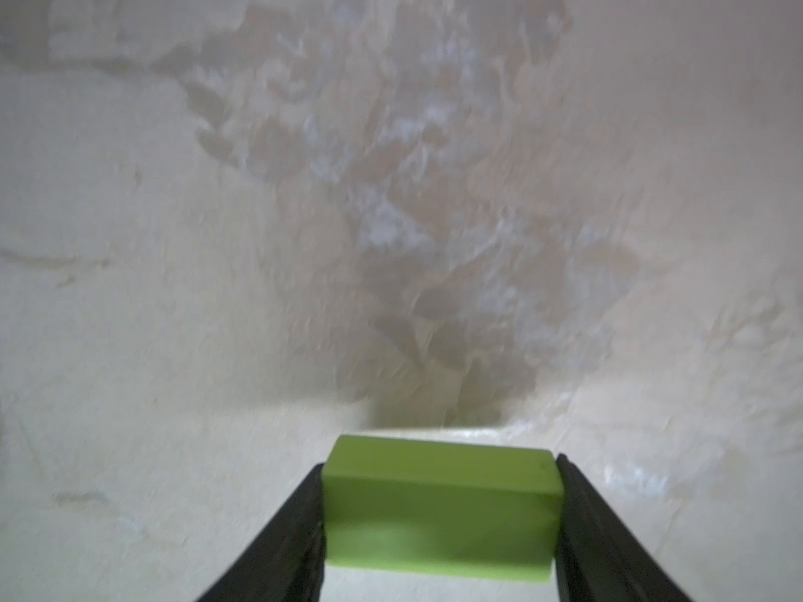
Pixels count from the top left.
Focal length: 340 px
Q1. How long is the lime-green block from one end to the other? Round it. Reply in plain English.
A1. I'd put the lime-green block at 6 cm.

